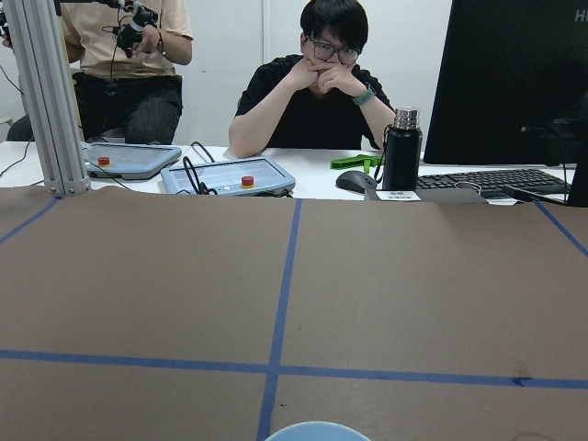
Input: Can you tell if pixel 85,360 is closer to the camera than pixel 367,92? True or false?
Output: True
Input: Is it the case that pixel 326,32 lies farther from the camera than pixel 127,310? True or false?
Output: True
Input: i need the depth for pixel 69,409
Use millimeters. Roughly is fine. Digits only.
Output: 334
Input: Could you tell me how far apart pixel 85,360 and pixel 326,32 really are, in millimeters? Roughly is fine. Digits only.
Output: 1050
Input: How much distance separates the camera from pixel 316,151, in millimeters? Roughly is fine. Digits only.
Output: 1363
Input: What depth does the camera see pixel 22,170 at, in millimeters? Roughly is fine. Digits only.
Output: 1161
